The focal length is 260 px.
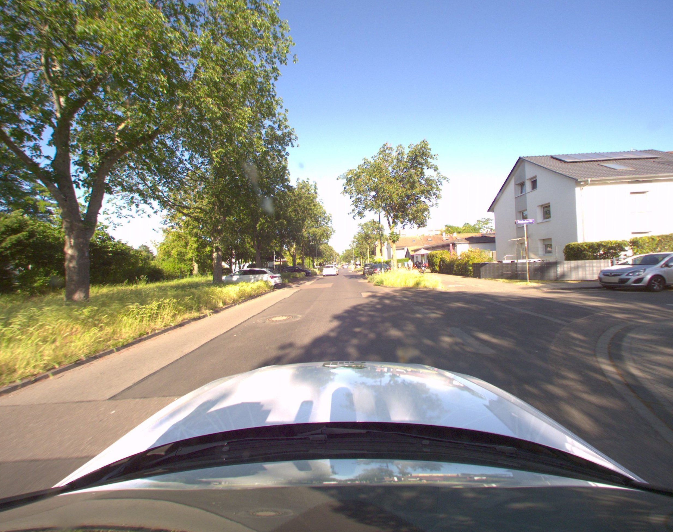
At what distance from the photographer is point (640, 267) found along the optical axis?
384 inches

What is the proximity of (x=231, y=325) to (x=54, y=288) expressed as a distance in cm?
1590

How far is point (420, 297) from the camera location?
34.4 feet

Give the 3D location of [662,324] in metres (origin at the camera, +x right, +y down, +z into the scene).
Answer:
(7.01, 1.24, 5.58)

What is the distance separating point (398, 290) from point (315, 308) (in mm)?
6365

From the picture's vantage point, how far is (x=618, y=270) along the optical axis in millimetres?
10204

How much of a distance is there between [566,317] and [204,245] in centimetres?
3509

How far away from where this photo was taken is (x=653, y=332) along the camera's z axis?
16.6 ft

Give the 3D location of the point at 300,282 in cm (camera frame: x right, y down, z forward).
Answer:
(-330, 150, 2411)

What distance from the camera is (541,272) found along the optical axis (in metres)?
14.7

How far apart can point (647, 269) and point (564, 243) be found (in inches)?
435

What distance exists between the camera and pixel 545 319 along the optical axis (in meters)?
6.20

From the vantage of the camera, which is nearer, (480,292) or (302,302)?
(302,302)

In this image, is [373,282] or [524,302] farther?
[373,282]

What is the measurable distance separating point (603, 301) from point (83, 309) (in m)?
14.2

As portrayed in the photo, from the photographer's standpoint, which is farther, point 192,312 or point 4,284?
point 4,284

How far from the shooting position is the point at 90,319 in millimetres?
6245

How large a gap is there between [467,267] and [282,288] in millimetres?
13871

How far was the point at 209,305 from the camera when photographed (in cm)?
992

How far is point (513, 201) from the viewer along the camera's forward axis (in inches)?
976

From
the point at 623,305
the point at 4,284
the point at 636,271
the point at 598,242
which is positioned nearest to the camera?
the point at 623,305

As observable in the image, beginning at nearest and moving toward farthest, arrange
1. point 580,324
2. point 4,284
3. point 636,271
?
point 580,324 < point 636,271 < point 4,284

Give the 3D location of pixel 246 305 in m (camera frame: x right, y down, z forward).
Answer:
(-3.64, 1.57, 10.73)
